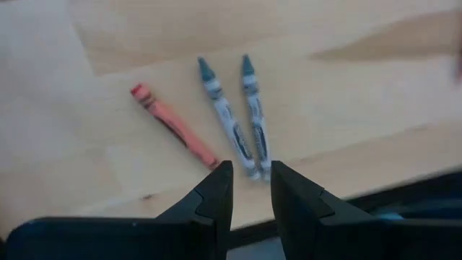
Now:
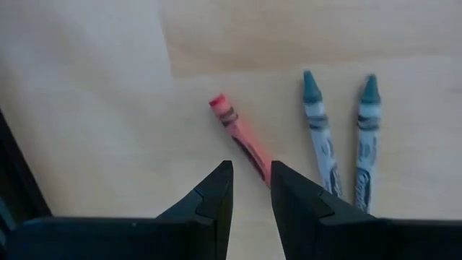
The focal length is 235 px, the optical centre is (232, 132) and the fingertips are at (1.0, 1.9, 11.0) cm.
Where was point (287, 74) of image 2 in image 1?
[186, 62]
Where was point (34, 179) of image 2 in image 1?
out of view
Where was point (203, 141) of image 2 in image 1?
[131, 125]
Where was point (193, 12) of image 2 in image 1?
[103, 21]
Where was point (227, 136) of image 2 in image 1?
[150, 117]
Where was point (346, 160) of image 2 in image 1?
[243, 119]
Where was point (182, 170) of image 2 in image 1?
[118, 152]
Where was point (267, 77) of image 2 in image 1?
[172, 66]
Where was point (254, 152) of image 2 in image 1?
[174, 126]
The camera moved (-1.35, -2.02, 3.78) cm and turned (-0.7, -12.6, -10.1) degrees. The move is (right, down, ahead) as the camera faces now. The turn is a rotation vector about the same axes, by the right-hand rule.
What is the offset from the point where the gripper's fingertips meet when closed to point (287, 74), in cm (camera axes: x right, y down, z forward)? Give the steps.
In image 1: (186, 62)
Lens distortion: small
Corrected for the turn = (186, 62) rotated by (0.7, 12.6, 10.1) degrees = (251, 57)
Disparity in x = 251 - 287 = -36 px
Pixels from centre = 251 - 232 = 19 px
Depth = (focal length · move right - pixels from centre · move ahead) / disparity = (235 · (-1.35) - 19 · 3.78) / (-36) = (-317.25 - 71.82) / (-36) = -389.07 / (-36) = 10.8 cm
Right of the camera = (x - centre x) · depth / focal length = (287 - 232) · 10.8 / 235 = 2.5 cm
Down from the camera = (y - centre y) · depth / focal length = (74 - 132) · 10.8 / 235 = -2.7 cm
From the fingertips = (right, down, depth) - fingertips = (2.5, -2.7, 10.8) - (1.0, 1.9, 11.0) = (1.5, -4.6, -0.2) cm
Would closing now pinch that exact spot? no
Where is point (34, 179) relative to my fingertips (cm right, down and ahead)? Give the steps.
In image 1: out of view, so can't triangulate
Estimated depth ≈ 15.4 cm
Right of the camera ≈ -13.2 cm
Down from the camera ≈ 3.2 cm
From the fingertips = (right, down, depth) - fingertips = (-13.2, 3.2, 15.4) - (1.0, 1.9, 11.0) = (-14.2, 1.3, 4.4) cm
Would closing now pinch that exact spot? no
